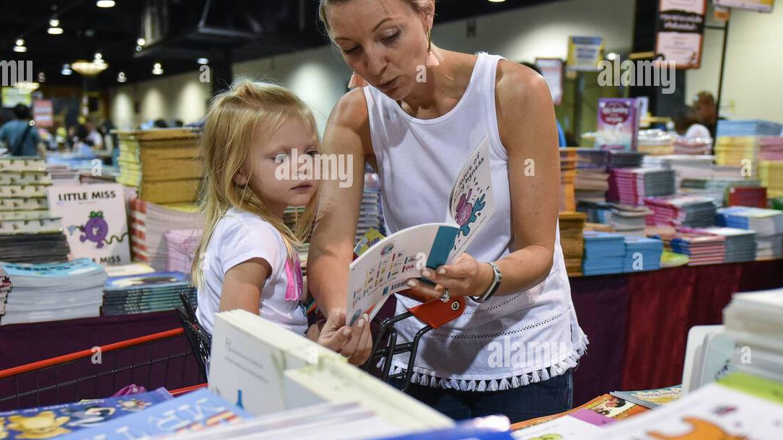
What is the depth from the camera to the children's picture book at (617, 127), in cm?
437.9
